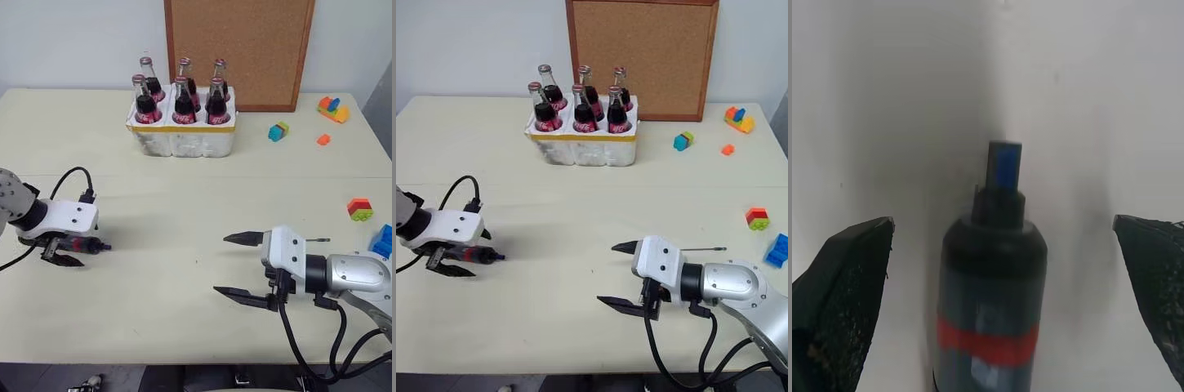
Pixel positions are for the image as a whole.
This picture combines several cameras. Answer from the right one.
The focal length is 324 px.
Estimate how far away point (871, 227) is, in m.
0.087
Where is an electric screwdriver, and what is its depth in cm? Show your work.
Pixel: (991, 319)
Opposite edges: (940, 264), (1046, 271)
Span in the image = sqrt((1046 - 940)**2 + (271 - 264)**2) = 106 px
Real span ~ 3.1 cm
Depth = focal length * real span / span in the image = 324 * 3.1 / 106 = 9.5 cm
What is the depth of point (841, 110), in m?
0.103
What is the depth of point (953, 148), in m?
0.105
